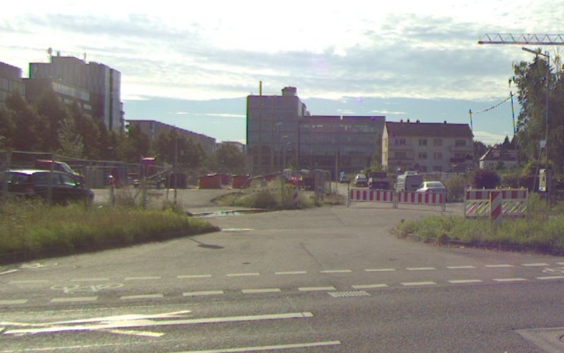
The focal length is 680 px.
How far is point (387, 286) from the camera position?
9.08 m

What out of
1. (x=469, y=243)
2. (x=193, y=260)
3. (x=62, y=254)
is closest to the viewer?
(x=193, y=260)

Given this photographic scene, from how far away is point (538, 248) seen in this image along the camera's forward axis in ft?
43.8

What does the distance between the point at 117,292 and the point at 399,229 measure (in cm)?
1048

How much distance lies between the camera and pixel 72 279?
10.5 m

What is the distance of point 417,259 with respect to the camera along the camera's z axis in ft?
39.9

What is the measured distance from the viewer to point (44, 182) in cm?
2168

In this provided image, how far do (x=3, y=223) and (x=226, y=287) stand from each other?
678 centimetres

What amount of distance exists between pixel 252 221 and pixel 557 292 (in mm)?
16165

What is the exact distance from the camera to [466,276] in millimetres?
9817

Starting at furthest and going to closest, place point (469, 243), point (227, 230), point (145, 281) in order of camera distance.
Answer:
1. point (227, 230)
2. point (469, 243)
3. point (145, 281)

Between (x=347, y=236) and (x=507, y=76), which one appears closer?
(x=347, y=236)

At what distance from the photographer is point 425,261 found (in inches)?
463

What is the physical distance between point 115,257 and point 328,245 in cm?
441

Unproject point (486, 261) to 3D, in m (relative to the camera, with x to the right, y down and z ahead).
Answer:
(3.61, 1.46, 11.65)

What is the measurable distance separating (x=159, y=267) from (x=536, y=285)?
6.01 metres

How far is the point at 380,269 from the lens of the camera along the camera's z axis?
10861 mm

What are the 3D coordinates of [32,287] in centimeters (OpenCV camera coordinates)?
(-313, 139, 971)

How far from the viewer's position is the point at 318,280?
9926mm

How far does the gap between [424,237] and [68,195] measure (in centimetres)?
1283

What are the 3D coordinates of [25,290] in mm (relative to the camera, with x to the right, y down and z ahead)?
(-3128, 1371, 9432)

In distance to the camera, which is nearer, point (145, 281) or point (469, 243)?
point (145, 281)

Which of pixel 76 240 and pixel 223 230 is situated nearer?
pixel 76 240
